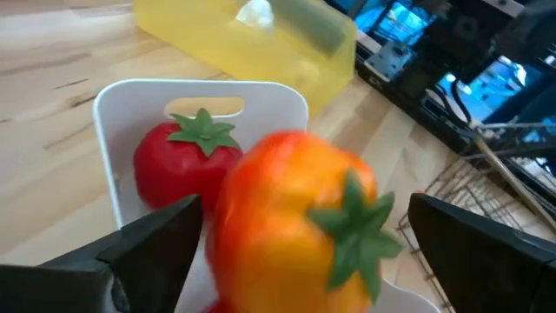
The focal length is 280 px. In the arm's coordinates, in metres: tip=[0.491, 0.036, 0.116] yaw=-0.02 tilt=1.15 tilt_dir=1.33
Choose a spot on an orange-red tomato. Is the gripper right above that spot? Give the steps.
Orange-red tomato: at (295, 230)
Spot straight below the gripper: (306, 208)
Offset right in the picture ≈ -0.011 m
Offset up in the picture ≈ -0.017 m
Picture right, in the arm's axes = (cos(yaw), sin(yaw)) = (cos(-0.02), sin(-0.02)) = (1.000, -0.020)
Picture up, in the arm's axes = (-sin(yaw), cos(yaw)) = (0.020, 1.000)
Move = offset right × picture right + offset up × picture up = -0.011 × (1.000, -0.020) + (-0.017) × (0.020, 1.000) = (-0.011, -0.017) m
Goal = tip + move = (0.491, 0.036) + (-0.011, -0.017) = (0.480, 0.019) m
Length of the move = √((-0.011)² + (-0.017)²) = 0.02025 m
Lined up (within 0.02 m)? 0.02025 ≥ 0.02, so no
